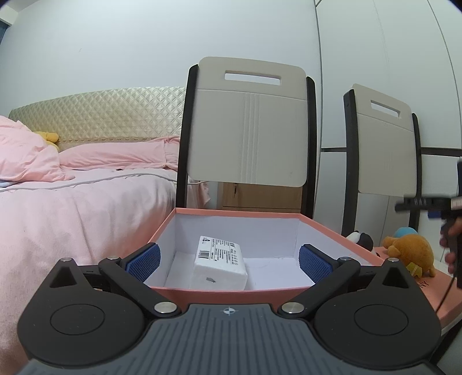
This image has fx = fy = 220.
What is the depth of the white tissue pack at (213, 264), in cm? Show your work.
Actual span ≈ 8.4 cm
Endpoints: (194, 261), (246, 271)
Span in pixels = sqrt((246 - 194)^2 + (271 - 261)^2) = 53 px
Distance from the camera = focal length * actual span / span in pixels = 220 * 8.4 / 53 = 34.9 cm
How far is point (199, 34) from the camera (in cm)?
121.6
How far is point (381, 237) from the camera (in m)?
0.77
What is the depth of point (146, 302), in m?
0.06
